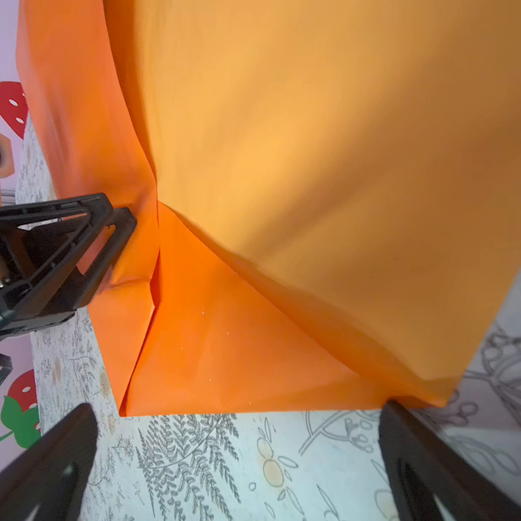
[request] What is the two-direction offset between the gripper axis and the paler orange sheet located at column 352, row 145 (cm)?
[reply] right 4.1 cm, then up 7.3 cm
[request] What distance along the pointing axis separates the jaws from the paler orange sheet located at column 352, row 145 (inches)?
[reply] 1.7 in
